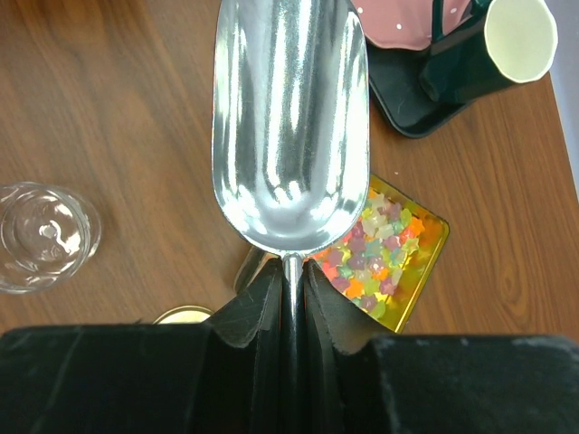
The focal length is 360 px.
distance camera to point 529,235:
478 mm.
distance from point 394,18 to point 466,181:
209 mm.
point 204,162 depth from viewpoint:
350 mm.
